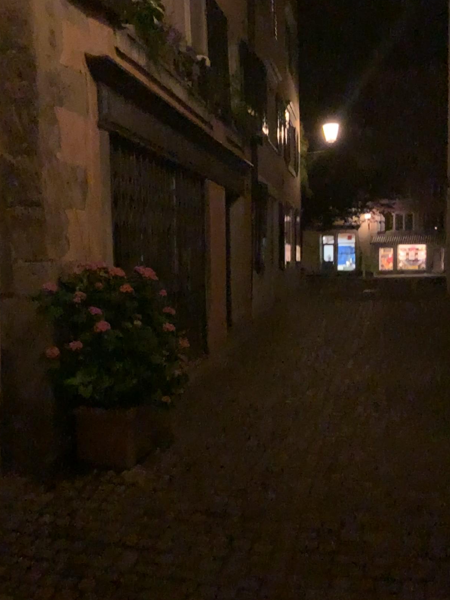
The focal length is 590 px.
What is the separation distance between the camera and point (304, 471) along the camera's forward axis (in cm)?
372

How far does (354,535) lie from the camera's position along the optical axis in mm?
2934

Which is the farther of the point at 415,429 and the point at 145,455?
the point at 415,429

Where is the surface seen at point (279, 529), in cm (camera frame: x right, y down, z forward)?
(28, 117, 304)

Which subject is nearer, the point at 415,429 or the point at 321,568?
the point at 321,568

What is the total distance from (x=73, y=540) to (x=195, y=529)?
0.61 meters

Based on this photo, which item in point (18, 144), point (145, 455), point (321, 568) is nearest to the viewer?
point (321, 568)

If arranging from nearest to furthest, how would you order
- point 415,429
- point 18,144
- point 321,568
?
point 321,568, point 18,144, point 415,429

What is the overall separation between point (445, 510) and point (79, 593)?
1863mm

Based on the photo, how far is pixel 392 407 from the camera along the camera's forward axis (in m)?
4.86

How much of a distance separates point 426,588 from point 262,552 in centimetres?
75

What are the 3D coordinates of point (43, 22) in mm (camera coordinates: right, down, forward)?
(-1141, -1747, 3719)

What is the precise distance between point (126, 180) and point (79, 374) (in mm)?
1844

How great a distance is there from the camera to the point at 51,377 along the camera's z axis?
367cm

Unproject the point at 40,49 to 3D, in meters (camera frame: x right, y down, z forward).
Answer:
(-1.15, -1.55, 3.68)

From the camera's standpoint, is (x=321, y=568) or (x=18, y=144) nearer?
(x=321, y=568)

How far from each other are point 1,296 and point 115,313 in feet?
2.32

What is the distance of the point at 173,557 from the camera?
9.22 feet

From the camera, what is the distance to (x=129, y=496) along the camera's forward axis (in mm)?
3436

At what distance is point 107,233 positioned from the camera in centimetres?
444

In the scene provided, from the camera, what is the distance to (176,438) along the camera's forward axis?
4349mm

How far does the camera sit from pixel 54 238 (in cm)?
380

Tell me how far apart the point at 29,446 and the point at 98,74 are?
102 inches
